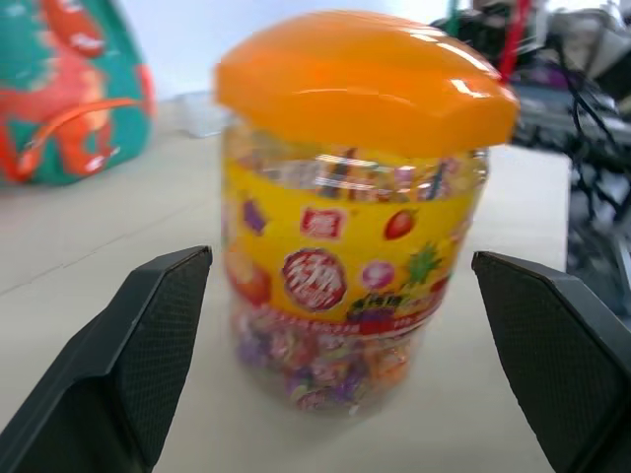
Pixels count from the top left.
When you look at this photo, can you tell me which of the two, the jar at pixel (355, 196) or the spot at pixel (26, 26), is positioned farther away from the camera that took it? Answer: the spot at pixel (26, 26)
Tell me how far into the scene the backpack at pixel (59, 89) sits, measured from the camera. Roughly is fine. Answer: 0.35 m
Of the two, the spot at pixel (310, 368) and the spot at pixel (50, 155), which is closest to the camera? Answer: the spot at pixel (310, 368)
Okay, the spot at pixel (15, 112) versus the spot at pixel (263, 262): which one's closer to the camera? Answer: the spot at pixel (263, 262)
